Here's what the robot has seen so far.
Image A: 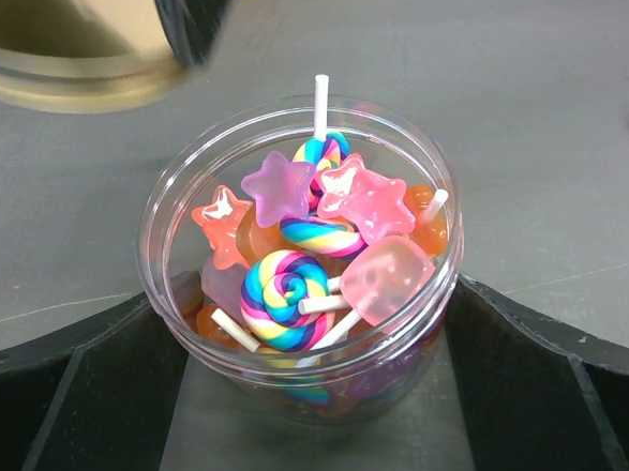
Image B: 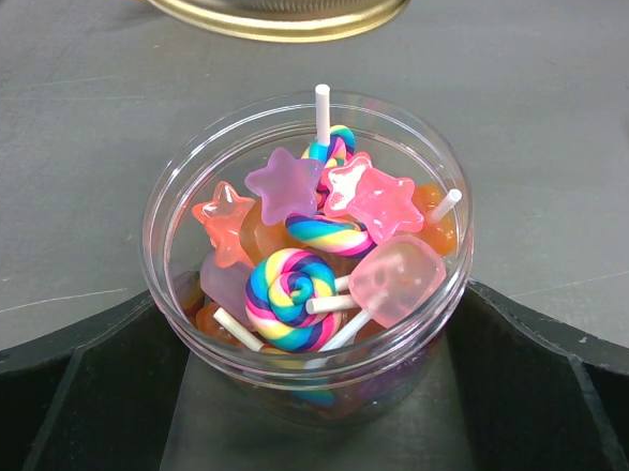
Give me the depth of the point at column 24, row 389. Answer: Approx. 6.7 centimetres
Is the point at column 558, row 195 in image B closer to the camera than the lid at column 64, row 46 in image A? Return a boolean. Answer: False
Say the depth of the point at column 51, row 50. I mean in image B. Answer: Approx. 27.1 centimetres
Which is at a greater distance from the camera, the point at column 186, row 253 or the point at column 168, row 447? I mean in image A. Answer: The point at column 186, row 253
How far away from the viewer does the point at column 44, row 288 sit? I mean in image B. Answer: Approx. 17.0 centimetres
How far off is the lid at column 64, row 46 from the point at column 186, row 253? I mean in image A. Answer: Approx. 8.9 centimetres
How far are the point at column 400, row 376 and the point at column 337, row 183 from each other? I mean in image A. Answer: Approx. 5.4 centimetres
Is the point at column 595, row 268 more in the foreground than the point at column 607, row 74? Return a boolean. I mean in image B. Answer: True
